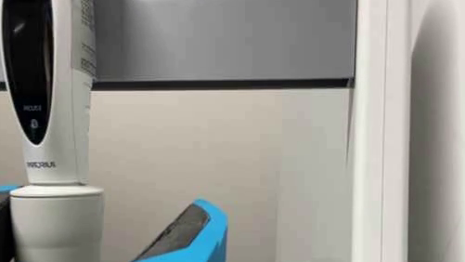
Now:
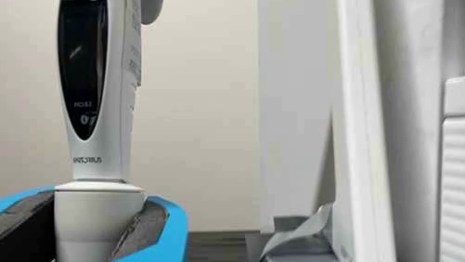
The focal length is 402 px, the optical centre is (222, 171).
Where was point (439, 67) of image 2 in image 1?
out of view
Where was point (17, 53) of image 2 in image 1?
hidden
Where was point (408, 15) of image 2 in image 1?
[463, 245]
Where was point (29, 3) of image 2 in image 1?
hidden
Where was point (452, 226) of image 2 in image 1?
out of view
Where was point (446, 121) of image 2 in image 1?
out of view
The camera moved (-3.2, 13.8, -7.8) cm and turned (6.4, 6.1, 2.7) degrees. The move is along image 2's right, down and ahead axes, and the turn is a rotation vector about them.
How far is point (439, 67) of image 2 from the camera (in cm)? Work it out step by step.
In image 1: out of view, so can't triangulate
Depth by eye: about 22.4 cm
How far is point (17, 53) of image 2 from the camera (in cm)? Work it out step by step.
In image 1: hidden, so can't triangulate
Depth by eye: about 94.3 cm
